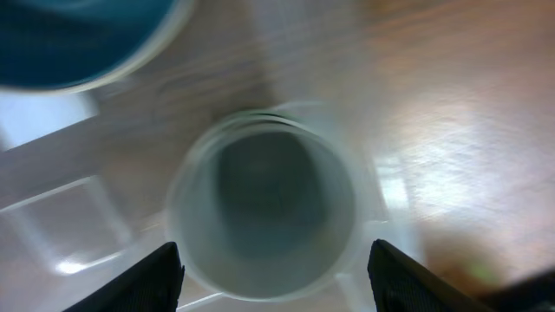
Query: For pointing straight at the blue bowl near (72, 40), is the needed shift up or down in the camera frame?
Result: up
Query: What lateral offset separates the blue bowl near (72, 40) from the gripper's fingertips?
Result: 13.9 centimetres to the left
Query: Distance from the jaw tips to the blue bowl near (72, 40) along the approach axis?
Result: about 13.4 centimetres
